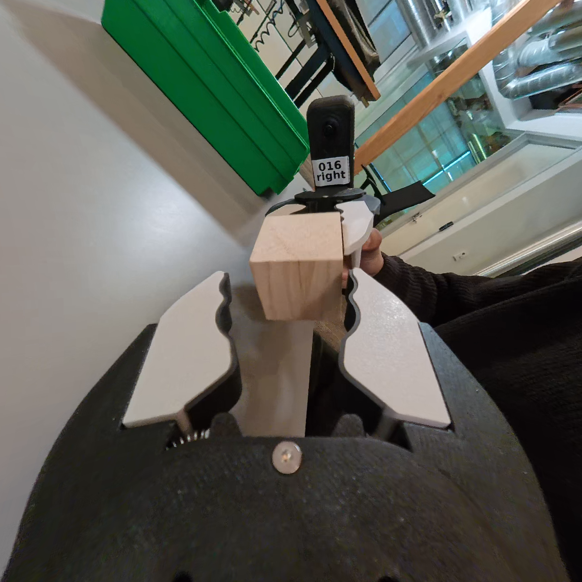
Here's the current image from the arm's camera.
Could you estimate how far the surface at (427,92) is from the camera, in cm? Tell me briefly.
The surface at (427,92) lies at roughly 222.0 cm from the camera.

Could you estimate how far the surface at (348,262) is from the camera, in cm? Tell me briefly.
The surface at (348,262) lies at roughly 24.6 cm from the camera.

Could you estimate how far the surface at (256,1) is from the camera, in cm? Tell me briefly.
The surface at (256,1) lies at roughly 395.9 cm from the camera.

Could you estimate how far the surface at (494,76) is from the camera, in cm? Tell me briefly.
The surface at (494,76) lies at roughly 305.5 cm from the camera.

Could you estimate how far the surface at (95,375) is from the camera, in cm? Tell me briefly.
The surface at (95,375) lies at roughly 12.5 cm from the camera.

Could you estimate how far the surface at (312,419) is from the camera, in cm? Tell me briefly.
The surface at (312,419) lies at roughly 27.0 cm from the camera.

